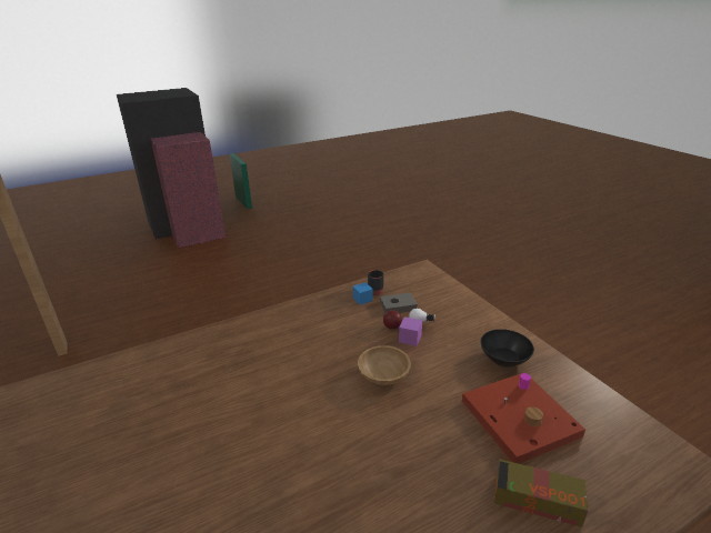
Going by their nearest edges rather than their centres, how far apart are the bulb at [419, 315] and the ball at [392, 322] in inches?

0.7

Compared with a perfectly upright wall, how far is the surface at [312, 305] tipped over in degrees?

90

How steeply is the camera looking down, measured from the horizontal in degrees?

30

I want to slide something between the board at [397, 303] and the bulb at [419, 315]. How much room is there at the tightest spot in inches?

1.0

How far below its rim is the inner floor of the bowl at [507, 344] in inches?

1.2

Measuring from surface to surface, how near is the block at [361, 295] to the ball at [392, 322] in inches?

3.4

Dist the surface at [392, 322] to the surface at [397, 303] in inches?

3.4

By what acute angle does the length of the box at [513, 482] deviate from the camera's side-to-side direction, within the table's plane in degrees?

18

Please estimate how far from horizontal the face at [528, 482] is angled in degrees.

0

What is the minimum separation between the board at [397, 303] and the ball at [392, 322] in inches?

1.1

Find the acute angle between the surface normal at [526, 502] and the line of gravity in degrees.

90

